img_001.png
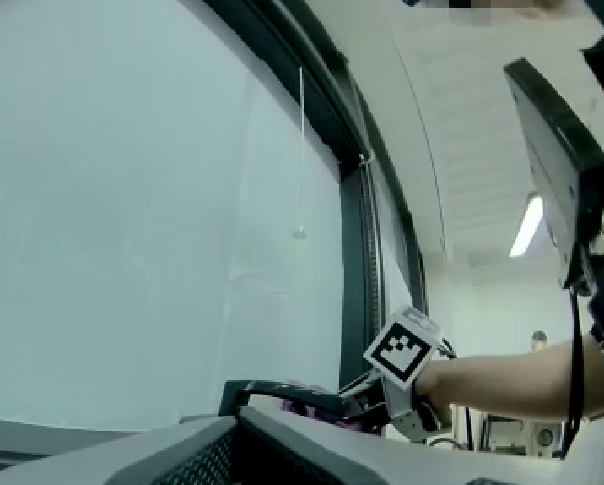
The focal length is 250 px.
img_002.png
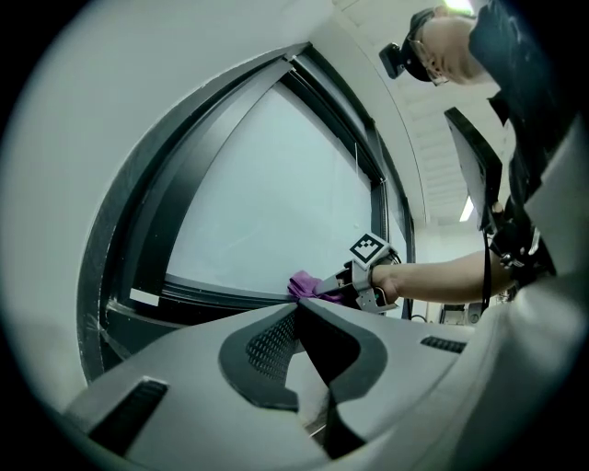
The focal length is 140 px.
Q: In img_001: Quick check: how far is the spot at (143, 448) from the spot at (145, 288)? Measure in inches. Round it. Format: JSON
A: {"result_in": 7}
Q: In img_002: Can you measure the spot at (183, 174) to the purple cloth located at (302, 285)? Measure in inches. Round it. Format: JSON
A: {"result_in": 12}
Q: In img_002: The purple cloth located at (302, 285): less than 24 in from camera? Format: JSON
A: {"result": true}
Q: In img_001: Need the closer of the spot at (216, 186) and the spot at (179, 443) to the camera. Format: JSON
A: {"result": "spot at (179, 443)"}
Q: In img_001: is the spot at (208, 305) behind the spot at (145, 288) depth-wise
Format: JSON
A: {"result": true}
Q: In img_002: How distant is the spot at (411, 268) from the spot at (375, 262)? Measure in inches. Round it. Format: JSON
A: {"result_in": 3}
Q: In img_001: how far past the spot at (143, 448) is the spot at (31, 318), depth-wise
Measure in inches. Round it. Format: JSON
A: {"result_in": 2}
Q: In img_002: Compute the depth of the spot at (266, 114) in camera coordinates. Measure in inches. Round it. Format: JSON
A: {"result_in": 14}
